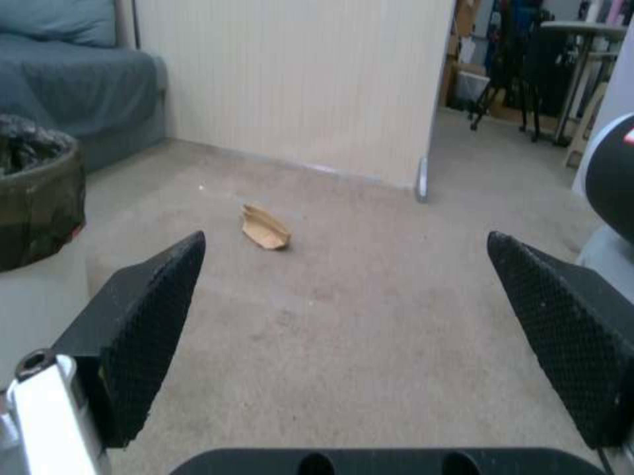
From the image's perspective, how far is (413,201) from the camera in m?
1.255

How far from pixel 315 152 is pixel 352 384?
42.25 inches

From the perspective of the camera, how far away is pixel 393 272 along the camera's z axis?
830 millimetres

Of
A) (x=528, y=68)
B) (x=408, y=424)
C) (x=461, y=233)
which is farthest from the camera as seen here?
(x=528, y=68)

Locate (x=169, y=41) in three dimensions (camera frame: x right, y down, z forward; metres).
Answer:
(-0.676, -0.663, 1.452)

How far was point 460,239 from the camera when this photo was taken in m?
1.037

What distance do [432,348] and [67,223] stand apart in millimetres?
642

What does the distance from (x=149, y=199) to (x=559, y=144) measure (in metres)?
3.395

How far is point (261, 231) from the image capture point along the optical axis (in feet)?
3.053

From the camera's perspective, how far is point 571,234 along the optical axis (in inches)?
47.51

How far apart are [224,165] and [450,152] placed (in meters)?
1.404

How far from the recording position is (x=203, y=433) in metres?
0.440

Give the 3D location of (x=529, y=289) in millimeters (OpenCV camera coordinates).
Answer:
(65, 12, 100)

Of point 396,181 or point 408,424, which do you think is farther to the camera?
point 396,181

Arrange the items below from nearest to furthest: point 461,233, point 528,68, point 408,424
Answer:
point 408,424
point 461,233
point 528,68

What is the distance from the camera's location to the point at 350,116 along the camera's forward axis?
1402 mm

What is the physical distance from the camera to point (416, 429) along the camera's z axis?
1.574 feet

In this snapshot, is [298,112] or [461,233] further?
[298,112]

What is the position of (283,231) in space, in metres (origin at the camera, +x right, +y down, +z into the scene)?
(-0.097, -0.011, 0.891)

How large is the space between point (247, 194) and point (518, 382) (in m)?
0.878

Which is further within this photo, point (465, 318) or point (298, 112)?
point (298, 112)

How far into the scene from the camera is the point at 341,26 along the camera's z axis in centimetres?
128.6

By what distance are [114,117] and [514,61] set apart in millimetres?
3498
